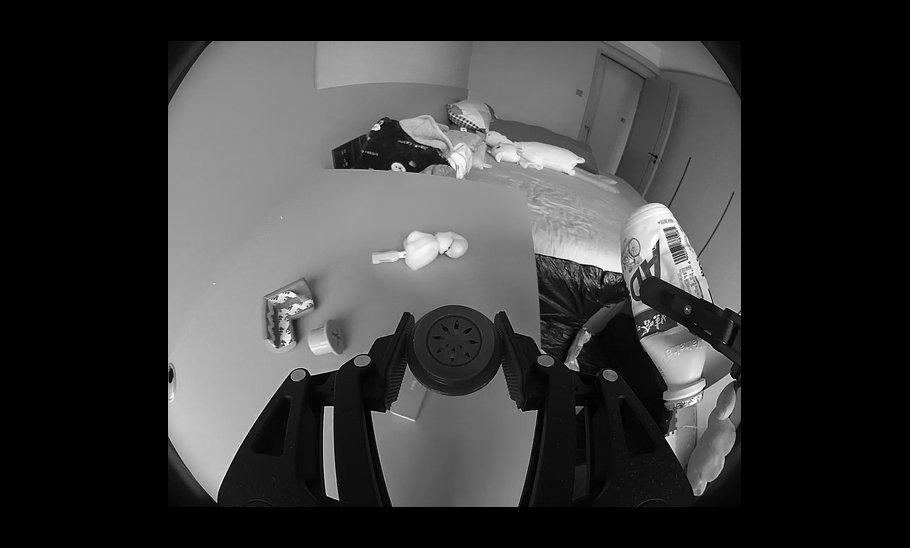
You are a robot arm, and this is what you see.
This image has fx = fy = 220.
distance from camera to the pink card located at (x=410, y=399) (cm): 14.0
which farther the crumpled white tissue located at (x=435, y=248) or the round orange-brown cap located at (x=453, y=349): crumpled white tissue
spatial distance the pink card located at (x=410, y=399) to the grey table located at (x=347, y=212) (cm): 29.3
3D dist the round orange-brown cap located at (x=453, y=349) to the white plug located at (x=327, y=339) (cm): 12.4
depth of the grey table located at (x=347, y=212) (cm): 31.7
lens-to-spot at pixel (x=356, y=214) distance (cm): 31.4
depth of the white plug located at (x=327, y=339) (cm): 15.1
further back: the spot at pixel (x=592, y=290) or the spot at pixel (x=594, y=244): spot at pixel (x=594, y=244)
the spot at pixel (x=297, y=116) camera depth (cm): 29.1
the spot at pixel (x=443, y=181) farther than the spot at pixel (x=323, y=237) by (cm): 13.7
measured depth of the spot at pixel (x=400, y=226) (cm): 30.1
